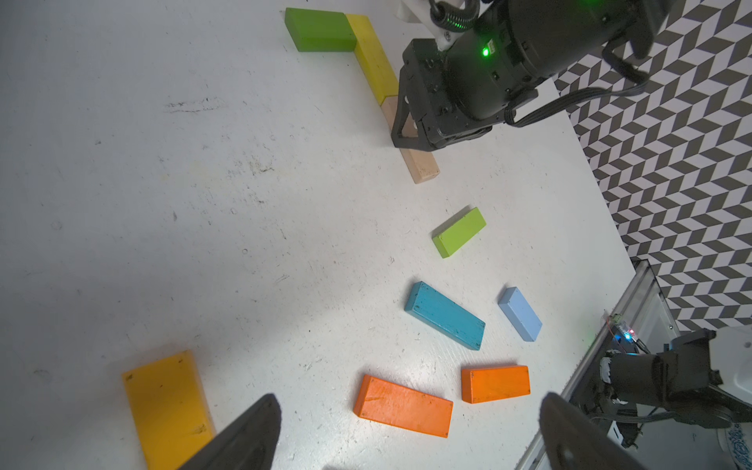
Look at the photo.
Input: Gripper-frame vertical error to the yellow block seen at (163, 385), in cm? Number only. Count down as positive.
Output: 4.6
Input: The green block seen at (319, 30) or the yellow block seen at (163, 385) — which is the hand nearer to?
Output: yellow block
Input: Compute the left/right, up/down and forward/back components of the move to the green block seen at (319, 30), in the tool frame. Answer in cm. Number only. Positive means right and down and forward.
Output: -7.5, -15.1, 25.6
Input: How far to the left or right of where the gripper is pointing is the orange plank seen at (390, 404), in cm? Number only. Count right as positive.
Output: -0.6
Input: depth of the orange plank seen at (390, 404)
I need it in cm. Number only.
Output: 21.7
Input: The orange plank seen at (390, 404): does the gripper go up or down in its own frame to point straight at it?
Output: down
